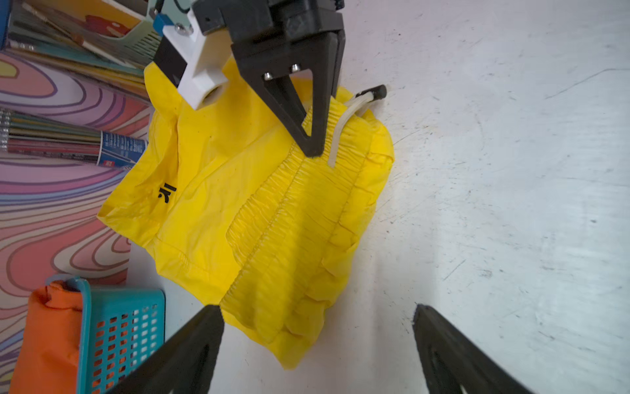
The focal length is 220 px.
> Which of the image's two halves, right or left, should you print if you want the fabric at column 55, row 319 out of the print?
right
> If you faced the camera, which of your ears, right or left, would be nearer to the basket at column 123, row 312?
right
